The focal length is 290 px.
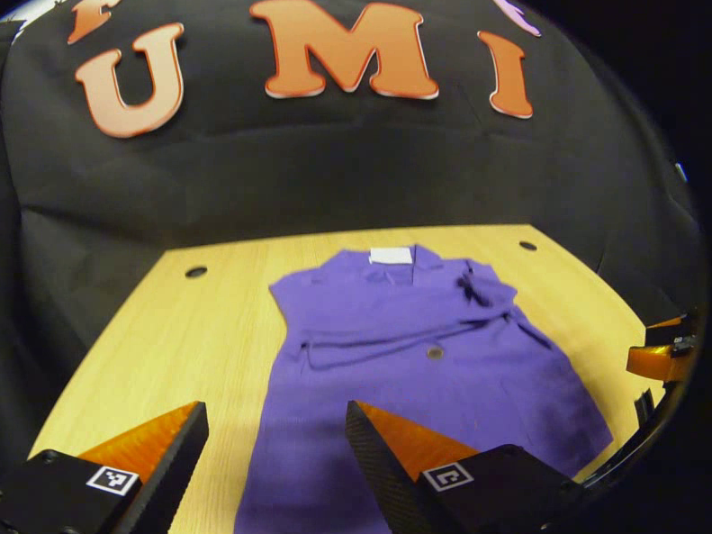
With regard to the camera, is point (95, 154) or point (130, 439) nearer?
point (130, 439)

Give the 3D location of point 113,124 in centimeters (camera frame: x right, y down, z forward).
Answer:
(-56.1, -44.1, 44.9)

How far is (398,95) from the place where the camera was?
551 mm

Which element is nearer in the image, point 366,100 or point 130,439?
point 130,439

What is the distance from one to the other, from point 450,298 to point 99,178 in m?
0.91

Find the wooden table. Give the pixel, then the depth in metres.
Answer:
(174,343), 0.379 metres

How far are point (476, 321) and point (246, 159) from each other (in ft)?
2.00

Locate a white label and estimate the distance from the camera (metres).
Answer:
(390, 255), 0.661 metres

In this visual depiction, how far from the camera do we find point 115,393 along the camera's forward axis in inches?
10.44

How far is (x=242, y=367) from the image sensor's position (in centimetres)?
35.0

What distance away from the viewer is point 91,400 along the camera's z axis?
0.24 m

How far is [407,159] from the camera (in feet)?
2.21

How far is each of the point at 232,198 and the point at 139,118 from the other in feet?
1.16

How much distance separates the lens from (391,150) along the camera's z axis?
65.2 centimetres

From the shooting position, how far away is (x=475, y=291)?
47.6 cm

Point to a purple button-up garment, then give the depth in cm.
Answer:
[417,378], 33.6 cm

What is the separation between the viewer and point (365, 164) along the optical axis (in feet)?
2.19

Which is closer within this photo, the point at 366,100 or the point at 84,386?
the point at 84,386

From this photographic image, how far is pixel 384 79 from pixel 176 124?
493 mm

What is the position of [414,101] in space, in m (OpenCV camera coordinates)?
(0.170, -0.433, 0.567)
